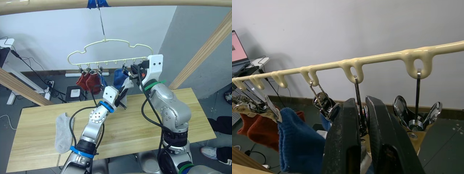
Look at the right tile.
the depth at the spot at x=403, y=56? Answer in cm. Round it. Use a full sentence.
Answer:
The z-distance from the camera to the spot at x=403, y=56 is 10 centimeters.
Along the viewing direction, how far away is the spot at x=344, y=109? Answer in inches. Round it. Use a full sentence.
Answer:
The spot at x=344, y=109 appears at a camera distance of 3 inches.
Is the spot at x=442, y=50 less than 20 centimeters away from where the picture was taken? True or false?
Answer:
True
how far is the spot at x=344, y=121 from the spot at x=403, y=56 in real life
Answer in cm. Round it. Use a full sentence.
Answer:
A string stretched from the spot at x=403, y=56 to the spot at x=344, y=121 would measure 6 centimeters.
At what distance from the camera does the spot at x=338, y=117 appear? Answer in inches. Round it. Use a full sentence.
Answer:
Looking through the camera, the spot at x=338, y=117 is about 3 inches away.
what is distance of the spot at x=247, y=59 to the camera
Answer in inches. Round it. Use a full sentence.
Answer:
Looking through the camera, the spot at x=247, y=59 is about 43 inches away.
